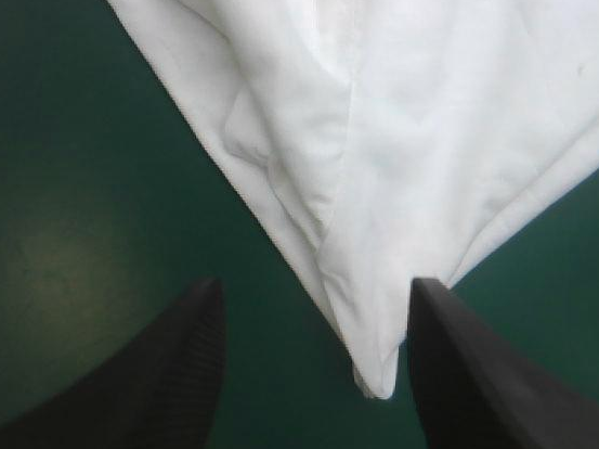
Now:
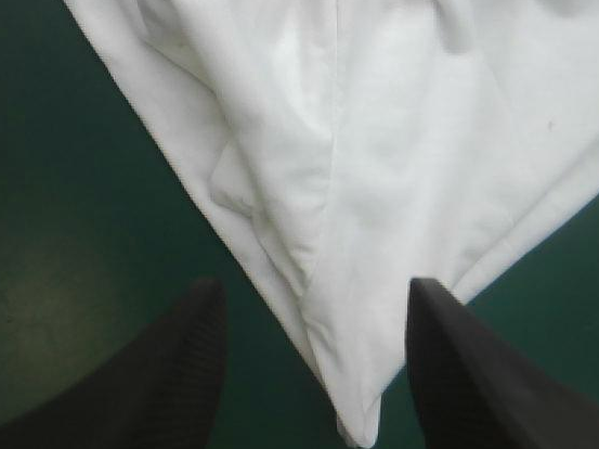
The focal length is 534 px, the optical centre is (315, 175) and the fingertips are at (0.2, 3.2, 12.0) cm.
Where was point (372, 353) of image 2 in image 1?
[390, 304]
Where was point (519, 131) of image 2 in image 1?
[547, 77]
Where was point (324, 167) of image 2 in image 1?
[341, 114]
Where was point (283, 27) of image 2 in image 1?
out of view
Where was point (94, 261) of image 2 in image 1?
[108, 213]
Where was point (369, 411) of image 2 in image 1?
[387, 362]
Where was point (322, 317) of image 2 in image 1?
[339, 268]
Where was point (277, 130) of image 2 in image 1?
[293, 74]
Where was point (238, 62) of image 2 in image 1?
out of view
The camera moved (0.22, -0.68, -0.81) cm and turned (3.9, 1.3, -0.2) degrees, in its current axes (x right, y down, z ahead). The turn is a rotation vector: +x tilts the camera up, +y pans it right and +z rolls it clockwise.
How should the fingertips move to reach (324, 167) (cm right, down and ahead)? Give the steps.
In image 1: (341, 114)
Lens distortion: small
Without the rotation = (341, 114) rotated by (-3.9, -1.3, 0.2) degrees = (329, 151)
Parallax in y = 151 - 167 = -16 px
Pixels from centre = 151 - 175 = -24 px
Depth = (focal length * move down - pixels from centre * move ahead) / parallax = (534 * (-0.68) - (-24) * (-0.81)) / (-16) = (-363.12 - 19.44) / (-16) = -382.56 / (-16) = 23.9 cm
Right of the camera = (x - centre x) * depth / focal length = (324 - 315) * 23.9 / 534 = 0.4 cm
Down from the camera = (y - centre y) * depth / focal length = (167 - 175) * 23.9 / 534 = -0.4 cm
From the fingertips = (right, down, depth) - fingertips = (0.4, -0.4, 23.9) - (0.2, 3.2, 12.0) = (0.2, -3.6, 11.9) cm
Would closing now pinch that exact spot? no
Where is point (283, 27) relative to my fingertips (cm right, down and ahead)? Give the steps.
In image 1: out of view, so can't triangulate
Depth by eye ~ 23.5 cm
Right of the camera = (x - centre x) * depth / focal length = (283 - 315) * 23.5 / 534 = -1.4 cm
Down from the camera = (y - centre y) * depth / focal length = (27 - 175) * 23.5 / 534 = -6.5 cm
From the fingertips = (right, down, depth) - fingertips = (-1.4, -6.5, 23.5) - (0.2, 3.2, 12.0) = (-1.6, -9.7, 11.5) cm
Would closing now pinch that exact spot? no
